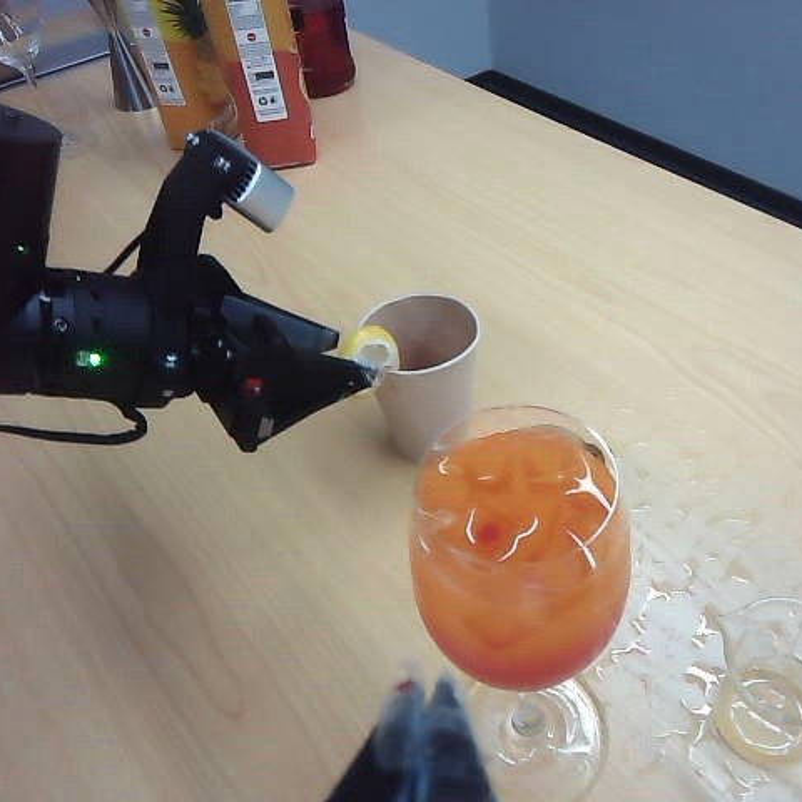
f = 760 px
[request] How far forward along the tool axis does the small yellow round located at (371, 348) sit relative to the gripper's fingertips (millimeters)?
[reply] 317 mm
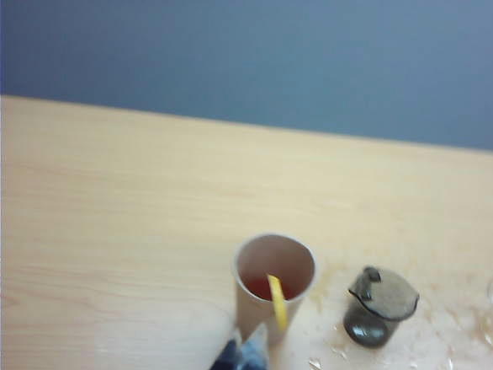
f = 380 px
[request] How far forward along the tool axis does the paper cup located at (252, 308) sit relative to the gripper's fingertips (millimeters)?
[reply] 171 mm
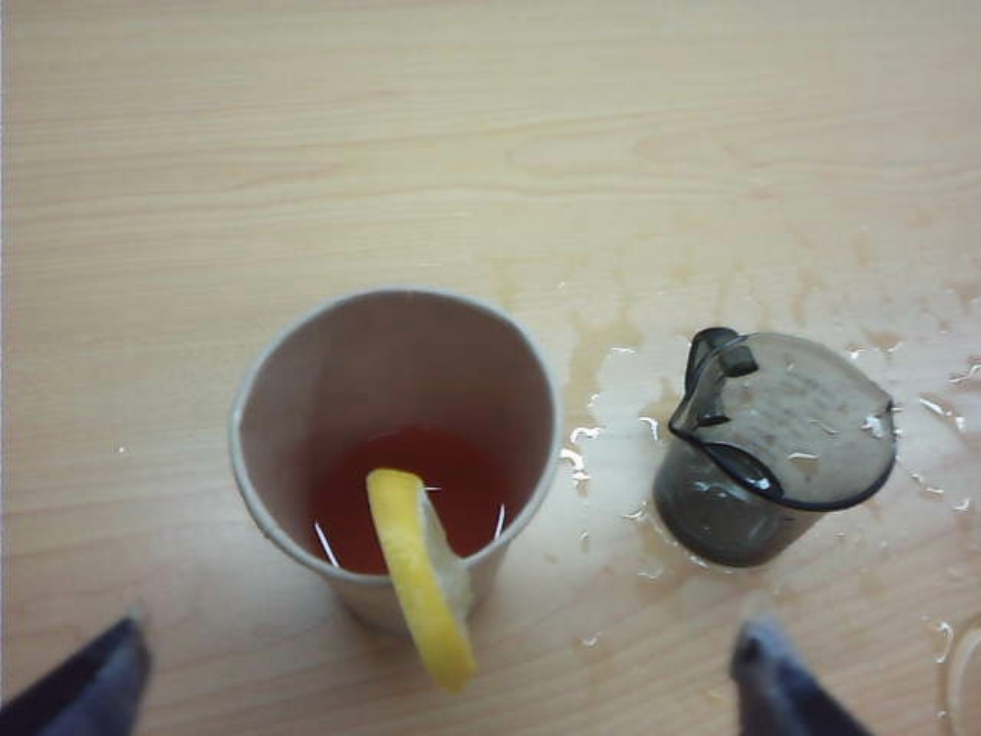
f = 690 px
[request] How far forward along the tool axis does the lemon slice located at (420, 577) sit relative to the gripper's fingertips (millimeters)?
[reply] 23 mm
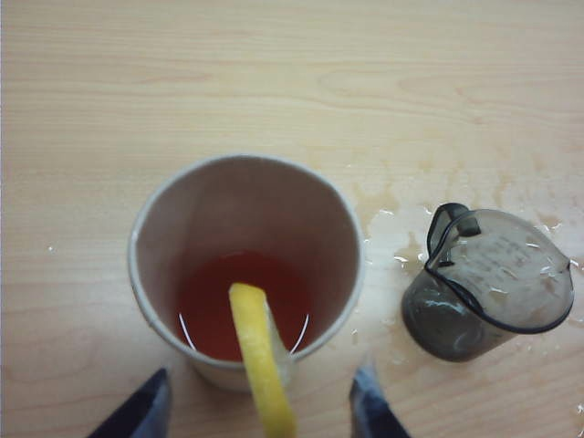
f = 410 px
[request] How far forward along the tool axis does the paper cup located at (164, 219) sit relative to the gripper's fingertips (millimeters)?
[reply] 58 mm
